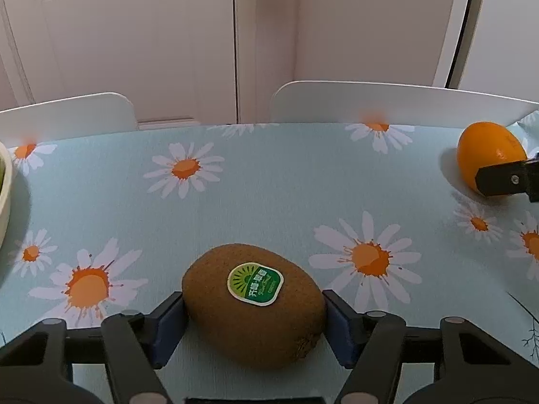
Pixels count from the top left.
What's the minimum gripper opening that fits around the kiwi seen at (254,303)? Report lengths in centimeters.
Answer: 5.9 cm
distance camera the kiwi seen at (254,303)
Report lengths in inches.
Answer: 5.1 in
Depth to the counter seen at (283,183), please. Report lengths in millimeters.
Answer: 227 mm
